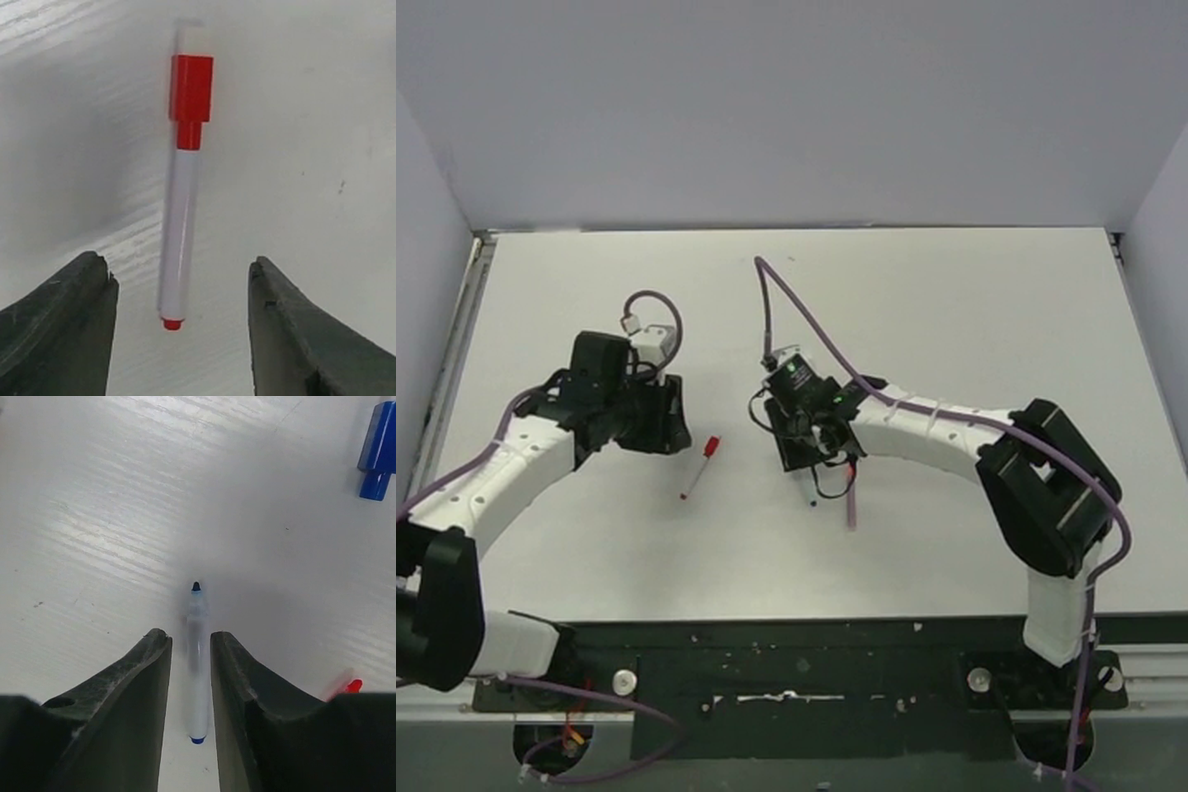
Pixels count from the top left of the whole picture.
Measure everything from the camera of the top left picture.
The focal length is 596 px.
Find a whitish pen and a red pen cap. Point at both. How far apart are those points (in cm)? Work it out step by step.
Whitish pen: pixel (178, 222), depth ≈ 22.7 cm
Red pen cap: pixel (190, 97), depth ≈ 21.1 cm
Difference across the image ≈ 4.6 cm
Depth difference = 22.7 - 21.1 = 1.6 cm
Distance = √(difference across the image² + depth difference²) = √(4.6² + 1.6²) = 4.9 cm
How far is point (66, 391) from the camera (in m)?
0.098
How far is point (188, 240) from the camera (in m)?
0.230
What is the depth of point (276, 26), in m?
0.225
